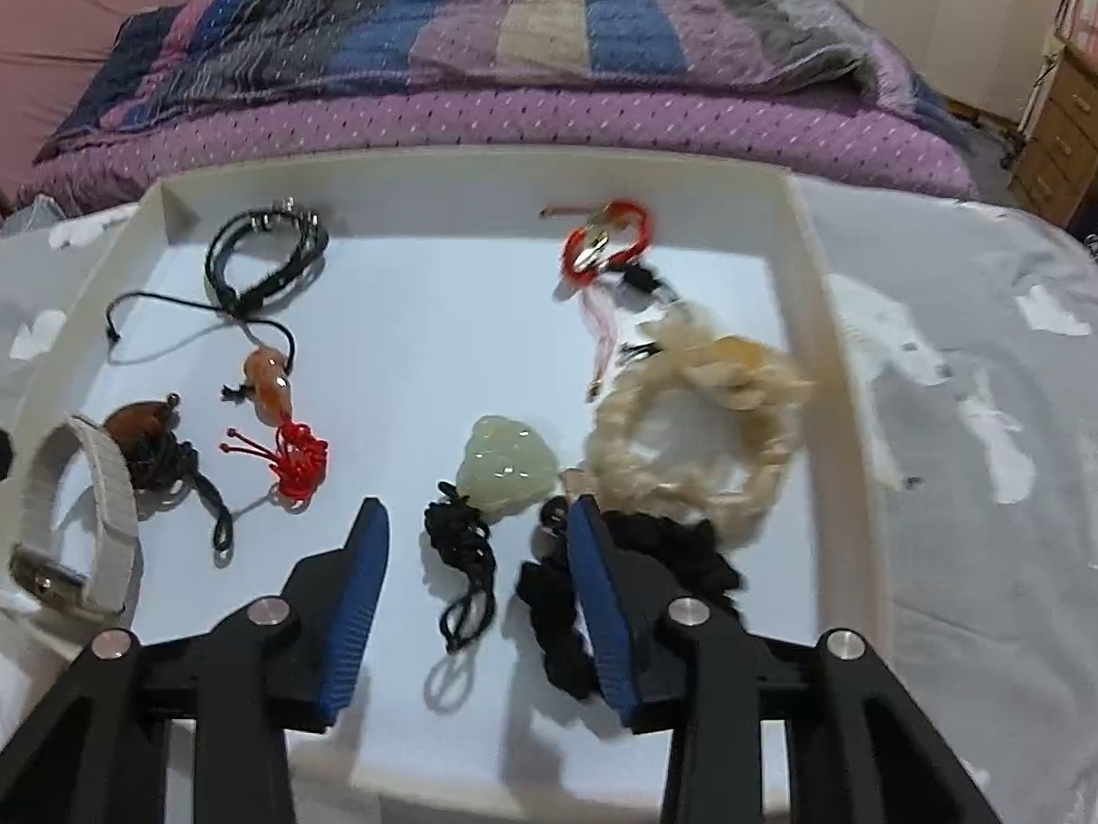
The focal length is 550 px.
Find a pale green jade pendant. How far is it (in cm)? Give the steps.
Position in the image: (505, 467)
Opposite edges: (468, 504), (539, 432)
Span in pixels = √((539 − 468)² + (504 − 432)²) = 101 px
Physical span ≈ 3.3 cm
Distance from the camera = focal length × physical span ÷ span in pixels = 550 × 3.3 ÷ 101 = 18.0 cm
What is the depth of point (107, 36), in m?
1.189
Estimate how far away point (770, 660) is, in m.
0.067
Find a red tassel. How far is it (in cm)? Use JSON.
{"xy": [301, 464], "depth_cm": 18.0}
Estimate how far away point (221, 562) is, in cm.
17.0
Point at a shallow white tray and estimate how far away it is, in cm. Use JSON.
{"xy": [814, 282], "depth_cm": 17.9}
